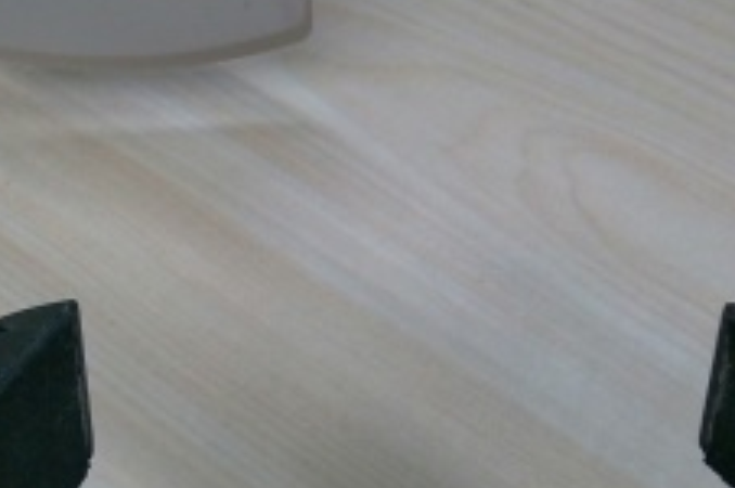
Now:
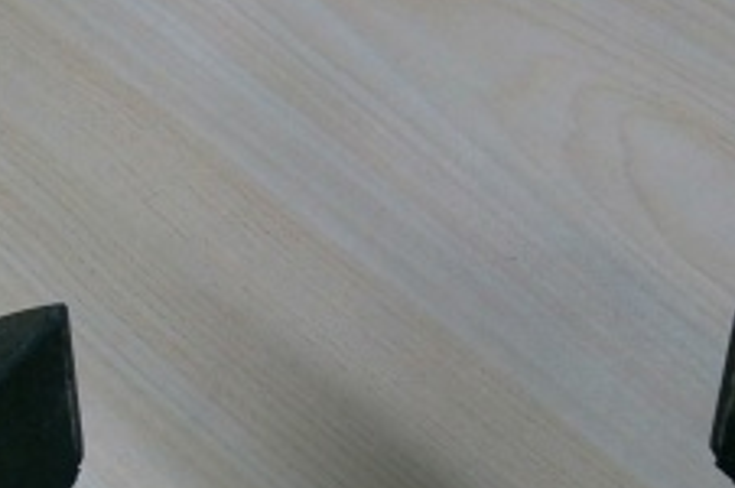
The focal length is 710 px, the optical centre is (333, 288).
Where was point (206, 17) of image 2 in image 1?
[198, 101]
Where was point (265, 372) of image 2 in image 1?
[270, 397]
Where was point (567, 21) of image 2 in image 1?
[508, 78]
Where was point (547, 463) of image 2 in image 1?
[529, 456]
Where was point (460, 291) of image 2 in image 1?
[437, 312]
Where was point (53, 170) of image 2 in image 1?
[74, 238]
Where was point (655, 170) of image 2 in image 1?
[597, 195]
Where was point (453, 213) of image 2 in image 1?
[425, 245]
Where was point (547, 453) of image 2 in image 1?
[529, 448]
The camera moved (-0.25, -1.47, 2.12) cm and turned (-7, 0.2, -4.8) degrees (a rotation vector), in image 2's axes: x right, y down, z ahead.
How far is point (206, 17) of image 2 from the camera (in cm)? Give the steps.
Match in image 1: (198, 101)
Lens distortion: small
Without the rotation = (198, 101) rotated by (7, -0.2, 4.8) degrees = (210, -7)
Disparity in y = -7 - 17 = -24 px
Pixels from centre = -7 - 288 = -295 px
Depth = (focal length × move down - pixels from centre × move ahead) / disparity = (710 × (-1.47) - (-295) × 2.12) / (-24) = (-1043.7 - (-625.4)) / (-24) = -418.3 / (-24) = 17.4 cm
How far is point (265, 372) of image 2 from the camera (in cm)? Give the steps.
Match in image 1: (270, 397)
Lens distortion: small
Without the rotation = (270, 397) rotated by (7, -0.2, 4.8) degrees = (263, 304)
Disparity in y = 304 - 372 = -68 px
Pixels from centre = 304 - 288 = 16 px
Depth = (focal length × move down - pixels from centre × move ahead) / disparity = (710 × (-1.47) - 16 × 2.12) / (-68) = (-1043.7 - 33.92) / (-68) = -1077.62 / (-68) = 15.8 cm
